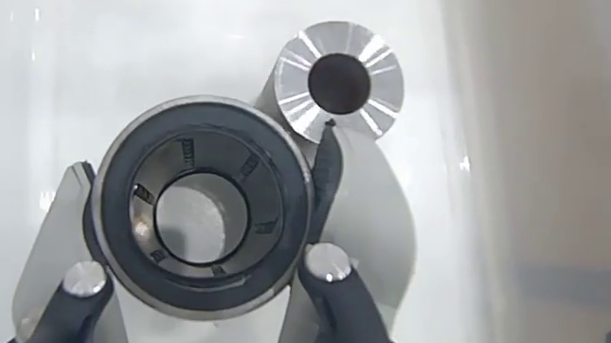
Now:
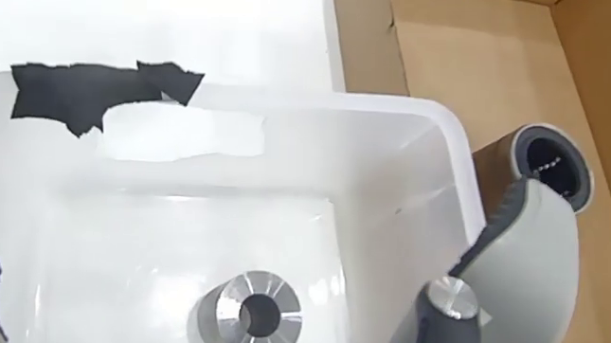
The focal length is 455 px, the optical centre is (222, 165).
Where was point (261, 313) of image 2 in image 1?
[342, 82]
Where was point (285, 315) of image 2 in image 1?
[382, 81]
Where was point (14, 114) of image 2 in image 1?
out of view
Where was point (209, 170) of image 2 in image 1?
out of view
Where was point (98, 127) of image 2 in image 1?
out of view
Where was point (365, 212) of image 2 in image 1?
out of view
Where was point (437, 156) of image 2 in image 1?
out of view
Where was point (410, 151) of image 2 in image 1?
out of view
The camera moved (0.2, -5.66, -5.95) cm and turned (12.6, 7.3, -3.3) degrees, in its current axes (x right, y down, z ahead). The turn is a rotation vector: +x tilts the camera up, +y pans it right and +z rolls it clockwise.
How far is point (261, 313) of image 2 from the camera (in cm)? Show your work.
In image 1: (342, 82)
Lens distortion: small
With the camera's turn undone = (342, 82) rotated by (-12.6, -7.3, 3.3) degrees = (282, 189)
Parallax in y = 189 - 313 = -124 px
Pixels from centre = 189 - 165 = 24 px
Depth = (focal length · move down - pixels from centre · move ahead) / parallax = (455 · (-5.66) - 24 · (-5.95)) / (-124) = (-2575.3 - (-142.8)) / (-124) = -2432.5 / (-124) = 19.6 cm
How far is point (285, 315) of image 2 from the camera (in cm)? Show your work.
In image 1: (382, 81)
Lens distortion: small
With the camera's turn undone = (382, 81) rotated by (-12.6, -7.3, 3.3) degrees = (319, 190)
Parallax in y = 190 - 315 = -125 px
Pixels from centre = 190 - 165 = 25 px
Depth = (focal length · move down - pixels from centre · move ahead) / parallax = (455 · (-5.66) - 25 · (-5.95)) / (-125) = (-2575.3 - (-148.75)) / (-125) = -2426.55 / (-125) = 19.4 cm
